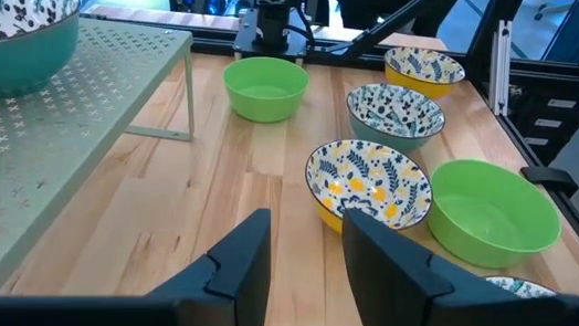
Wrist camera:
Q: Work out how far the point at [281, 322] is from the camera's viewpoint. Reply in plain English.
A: The point at [281, 322] sits about 28.7cm away.
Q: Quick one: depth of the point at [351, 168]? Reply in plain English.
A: Its depth is about 39.9cm.
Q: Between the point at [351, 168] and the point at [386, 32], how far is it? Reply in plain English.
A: Roughly 32.1cm in a straight line.
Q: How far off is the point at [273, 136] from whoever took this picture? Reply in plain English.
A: Depth: 47.4cm.
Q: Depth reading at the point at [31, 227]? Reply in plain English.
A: 17.4cm or so.
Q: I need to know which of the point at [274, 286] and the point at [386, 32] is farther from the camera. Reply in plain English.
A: That would be the point at [386, 32].
